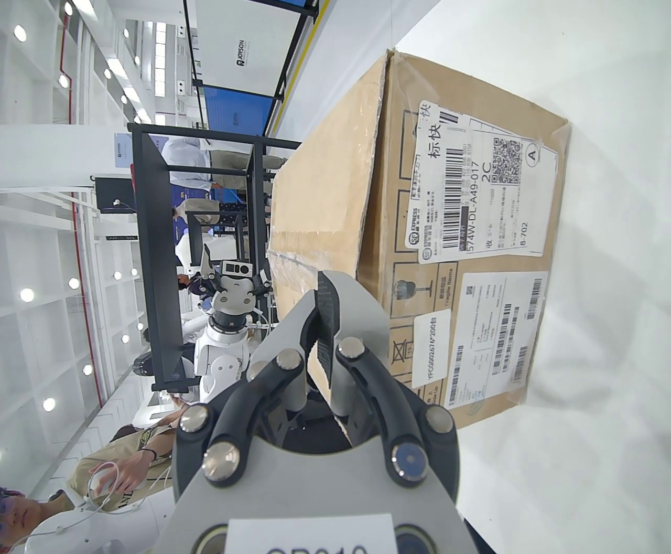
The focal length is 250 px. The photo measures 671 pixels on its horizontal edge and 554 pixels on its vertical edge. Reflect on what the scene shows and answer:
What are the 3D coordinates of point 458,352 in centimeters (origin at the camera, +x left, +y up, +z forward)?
(-8.6, -5.3, 16.8)

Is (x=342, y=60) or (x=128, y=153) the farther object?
(x=128, y=153)

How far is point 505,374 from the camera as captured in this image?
0.647 feet

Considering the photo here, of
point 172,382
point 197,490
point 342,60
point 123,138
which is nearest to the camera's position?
point 197,490

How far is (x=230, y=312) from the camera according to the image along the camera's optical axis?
442 mm

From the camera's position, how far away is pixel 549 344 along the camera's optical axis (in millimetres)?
197

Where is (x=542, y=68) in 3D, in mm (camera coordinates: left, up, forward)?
(-168, 161, 181)

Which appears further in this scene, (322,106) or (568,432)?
(322,106)

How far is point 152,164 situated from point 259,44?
2122mm

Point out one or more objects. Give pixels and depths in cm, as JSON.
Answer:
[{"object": "labelled box", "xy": [472, 236], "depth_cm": 15.2}]

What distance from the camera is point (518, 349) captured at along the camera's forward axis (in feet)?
0.645

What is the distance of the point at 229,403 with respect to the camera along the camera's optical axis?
68mm

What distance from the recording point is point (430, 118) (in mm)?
125

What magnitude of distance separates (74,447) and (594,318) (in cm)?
529.9

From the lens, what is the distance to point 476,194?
0.480ft

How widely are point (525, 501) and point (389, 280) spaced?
0.864 ft

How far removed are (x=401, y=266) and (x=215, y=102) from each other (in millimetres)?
3476

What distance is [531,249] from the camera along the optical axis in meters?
0.177
